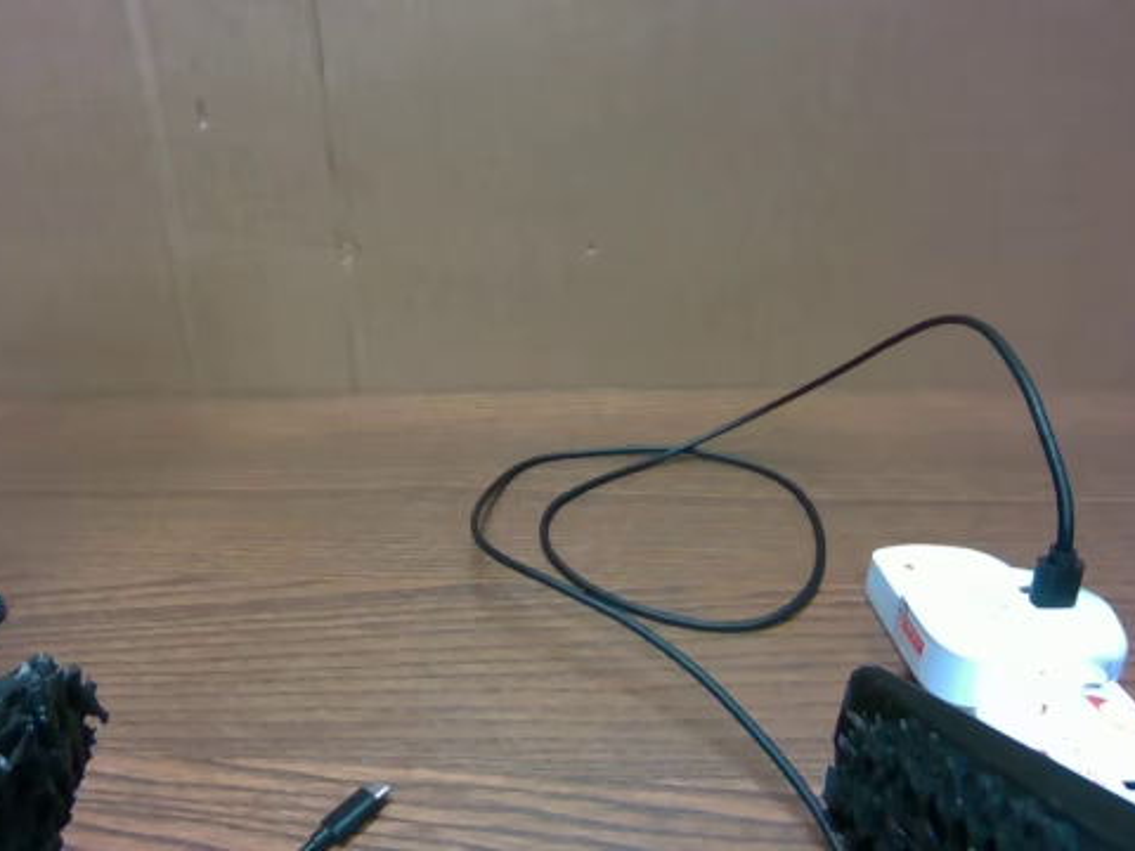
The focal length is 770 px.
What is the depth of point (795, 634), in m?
0.355
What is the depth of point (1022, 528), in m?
0.418
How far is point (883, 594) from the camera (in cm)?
35.0
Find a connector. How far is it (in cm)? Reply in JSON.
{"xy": [1060, 566], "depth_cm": 27.7}
